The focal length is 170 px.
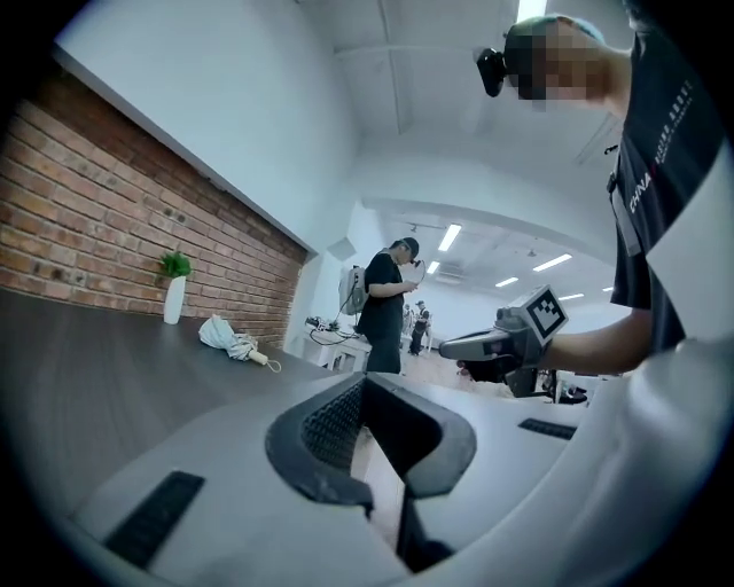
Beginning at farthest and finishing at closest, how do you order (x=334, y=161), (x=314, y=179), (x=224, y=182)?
(x=334, y=161) > (x=314, y=179) > (x=224, y=182)

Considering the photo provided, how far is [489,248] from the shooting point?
3.426m

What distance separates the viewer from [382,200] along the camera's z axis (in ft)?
5.459

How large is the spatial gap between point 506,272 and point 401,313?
4.396 meters

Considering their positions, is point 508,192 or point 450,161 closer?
point 508,192

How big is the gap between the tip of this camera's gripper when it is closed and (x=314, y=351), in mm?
1771

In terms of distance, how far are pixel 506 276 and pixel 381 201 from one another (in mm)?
4512

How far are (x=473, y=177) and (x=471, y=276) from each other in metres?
3.949

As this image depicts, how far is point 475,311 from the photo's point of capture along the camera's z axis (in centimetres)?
468.4

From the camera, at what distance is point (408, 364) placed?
4.038 meters

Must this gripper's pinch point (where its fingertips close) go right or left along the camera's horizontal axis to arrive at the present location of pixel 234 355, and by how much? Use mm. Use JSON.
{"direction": "left", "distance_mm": 442}

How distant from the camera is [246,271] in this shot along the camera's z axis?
0.981 meters

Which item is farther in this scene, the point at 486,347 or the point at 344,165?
the point at 344,165

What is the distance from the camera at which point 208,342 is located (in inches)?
18.82

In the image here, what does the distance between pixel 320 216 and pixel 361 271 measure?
625 millimetres

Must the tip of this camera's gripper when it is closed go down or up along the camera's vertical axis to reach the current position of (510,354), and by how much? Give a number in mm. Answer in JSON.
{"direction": "down", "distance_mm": 39}

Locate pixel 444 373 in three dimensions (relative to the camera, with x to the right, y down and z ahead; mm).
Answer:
(1838, 1947, 3637)

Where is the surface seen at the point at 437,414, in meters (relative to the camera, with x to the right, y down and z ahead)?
(0.030, 0.052, 0.061)

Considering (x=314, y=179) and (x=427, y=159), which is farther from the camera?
(x=427, y=159)

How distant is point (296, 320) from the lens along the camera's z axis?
150.2cm

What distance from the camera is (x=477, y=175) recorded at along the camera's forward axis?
4.699ft

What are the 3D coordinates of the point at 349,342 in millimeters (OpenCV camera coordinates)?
(-126, 387, 1257)

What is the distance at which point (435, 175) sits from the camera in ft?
5.044

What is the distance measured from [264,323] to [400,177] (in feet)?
6.255

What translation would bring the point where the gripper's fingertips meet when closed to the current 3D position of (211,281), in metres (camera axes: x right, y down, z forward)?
(-0.847, -0.103, 0.647)

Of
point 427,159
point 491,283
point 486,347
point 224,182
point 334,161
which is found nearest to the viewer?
point 486,347

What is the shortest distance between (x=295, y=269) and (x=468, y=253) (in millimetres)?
4056
